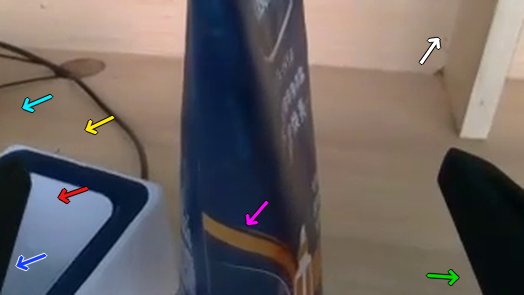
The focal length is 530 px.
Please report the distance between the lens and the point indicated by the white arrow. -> 0.448 meters.
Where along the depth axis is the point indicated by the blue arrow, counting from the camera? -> 0.193 meters.
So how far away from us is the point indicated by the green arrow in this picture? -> 0.275 meters.
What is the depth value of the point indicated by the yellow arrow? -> 0.410 meters.
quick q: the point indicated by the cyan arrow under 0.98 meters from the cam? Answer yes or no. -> Yes.
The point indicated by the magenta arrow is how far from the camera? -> 0.133 meters.
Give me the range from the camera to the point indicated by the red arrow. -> 0.221 meters.
